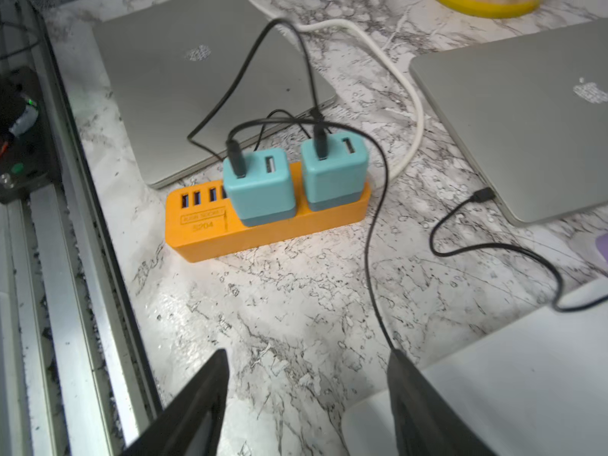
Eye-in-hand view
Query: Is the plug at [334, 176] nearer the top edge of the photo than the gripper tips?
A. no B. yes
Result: B
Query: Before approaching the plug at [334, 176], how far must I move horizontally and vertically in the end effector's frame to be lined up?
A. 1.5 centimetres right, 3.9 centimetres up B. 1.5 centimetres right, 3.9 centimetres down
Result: A
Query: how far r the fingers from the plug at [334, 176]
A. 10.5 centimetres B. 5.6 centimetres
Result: A
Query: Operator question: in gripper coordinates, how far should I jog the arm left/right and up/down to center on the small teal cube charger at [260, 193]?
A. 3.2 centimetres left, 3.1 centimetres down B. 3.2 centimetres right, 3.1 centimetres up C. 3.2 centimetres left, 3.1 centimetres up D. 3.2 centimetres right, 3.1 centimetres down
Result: C
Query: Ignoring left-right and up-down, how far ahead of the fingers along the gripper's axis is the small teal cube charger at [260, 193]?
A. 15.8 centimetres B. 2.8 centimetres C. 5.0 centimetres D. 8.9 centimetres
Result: D
